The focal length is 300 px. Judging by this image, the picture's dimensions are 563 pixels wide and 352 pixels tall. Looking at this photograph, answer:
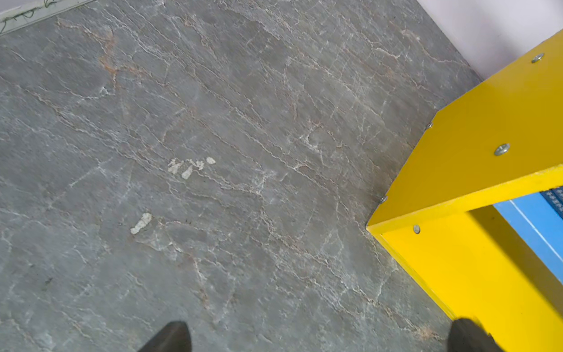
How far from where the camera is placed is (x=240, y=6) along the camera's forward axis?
1.083ft

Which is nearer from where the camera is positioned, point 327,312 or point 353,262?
point 327,312

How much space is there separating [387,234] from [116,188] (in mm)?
239

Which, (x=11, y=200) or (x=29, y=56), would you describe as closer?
(x=11, y=200)

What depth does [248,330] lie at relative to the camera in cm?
24.3

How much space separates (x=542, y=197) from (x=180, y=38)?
0.318m

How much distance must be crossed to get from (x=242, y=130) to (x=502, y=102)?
234 millimetres

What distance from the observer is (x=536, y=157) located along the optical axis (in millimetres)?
159

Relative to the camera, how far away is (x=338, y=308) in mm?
270

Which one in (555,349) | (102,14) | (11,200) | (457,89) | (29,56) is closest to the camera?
(11,200)

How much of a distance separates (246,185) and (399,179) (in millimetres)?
166

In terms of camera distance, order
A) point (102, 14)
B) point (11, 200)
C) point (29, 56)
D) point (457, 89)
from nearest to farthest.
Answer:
point (11, 200) → point (29, 56) → point (102, 14) → point (457, 89)

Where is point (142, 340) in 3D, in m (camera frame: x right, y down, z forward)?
(-0.093, 0.104, 0.222)

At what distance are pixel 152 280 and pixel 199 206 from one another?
6.0 centimetres

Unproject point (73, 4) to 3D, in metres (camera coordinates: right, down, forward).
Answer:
(-0.174, -0.136, 0.274)

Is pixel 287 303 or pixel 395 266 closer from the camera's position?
pixel 287 303

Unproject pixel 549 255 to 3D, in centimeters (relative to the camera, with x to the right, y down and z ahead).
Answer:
(16.9, 4.7, 17.6)

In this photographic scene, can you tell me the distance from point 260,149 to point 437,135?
7.76 inches

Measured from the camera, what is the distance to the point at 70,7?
0.273 metres

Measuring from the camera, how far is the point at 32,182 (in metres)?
0.229

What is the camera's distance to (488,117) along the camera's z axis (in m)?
0.247

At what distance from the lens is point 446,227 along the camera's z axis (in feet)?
1.053

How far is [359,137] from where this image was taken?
332mm
